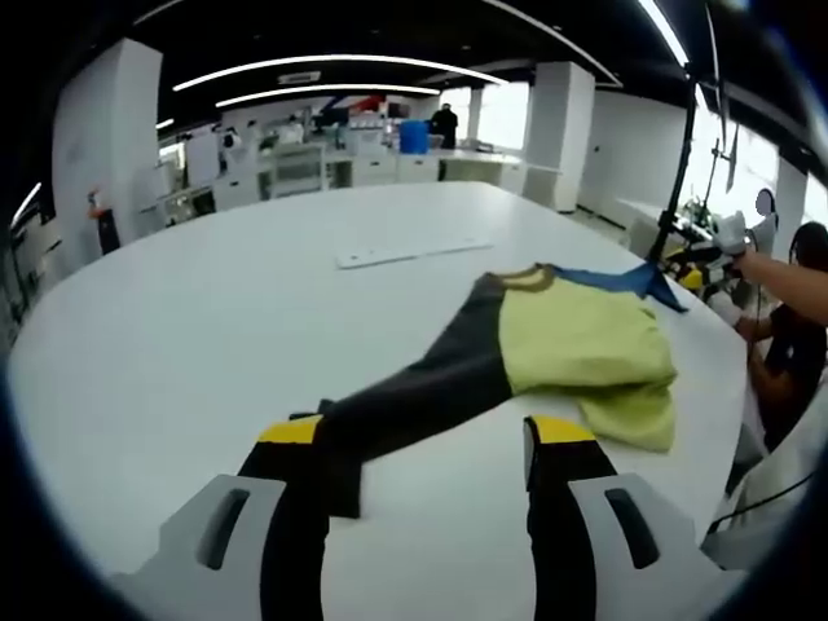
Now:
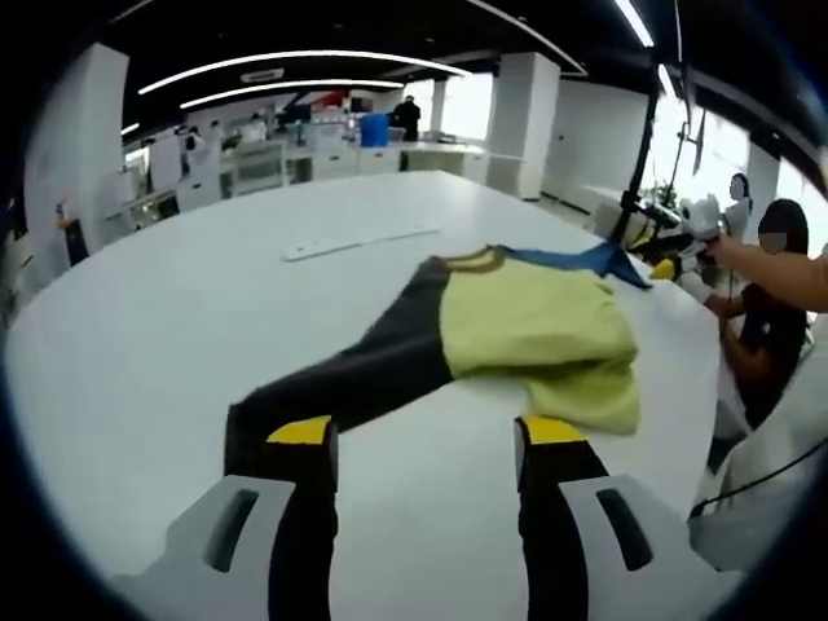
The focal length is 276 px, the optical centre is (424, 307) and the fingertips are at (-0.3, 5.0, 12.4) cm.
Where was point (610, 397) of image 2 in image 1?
[649, 418]
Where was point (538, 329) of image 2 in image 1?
[590, 351]
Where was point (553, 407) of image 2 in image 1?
[602, 427]
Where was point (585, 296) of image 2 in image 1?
[631, 320]
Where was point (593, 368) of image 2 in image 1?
[637, 389]
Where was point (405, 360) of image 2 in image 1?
[471, 377]
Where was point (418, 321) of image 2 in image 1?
[477, 338]
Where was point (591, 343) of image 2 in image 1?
[638, 367]
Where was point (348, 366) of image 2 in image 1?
[417, 383]
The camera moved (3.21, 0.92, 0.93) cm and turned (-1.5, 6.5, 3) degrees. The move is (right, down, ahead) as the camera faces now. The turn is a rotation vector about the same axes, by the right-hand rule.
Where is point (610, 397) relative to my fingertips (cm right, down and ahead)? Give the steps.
In image 1: (649, 418)
Lens distortion: too large to triangulate
Depth by eye ~ 20.2 cm
Right of the camera ~ 17.0 cm
Down from the camera ~ 8.3 cm
From the fingertips = (right, down, depth) - fingertips = (17.0, 8.3, 20.2) - (-0.3, 5.0, 12.4) = (17.3, 3.3, 7.8) cm
Is that point where the fingertips would close? no
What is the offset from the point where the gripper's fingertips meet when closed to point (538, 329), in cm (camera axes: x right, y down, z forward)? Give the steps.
In image 1: (590, 351)
Lens distortion: too large to triangulate
Depth by eye ~ 24.4 cm
Right of the camera ~ 10.7 cm
Down from the camera ~ 2.0 cm
From the fingertips = (right, down, depth) - fingertips = (10.7, 2.0, 24.4) - (-0.3, 5.0, 12.4) = (11.0, -3.0, 12.0) cm
Is that point where the fingertips would close? no
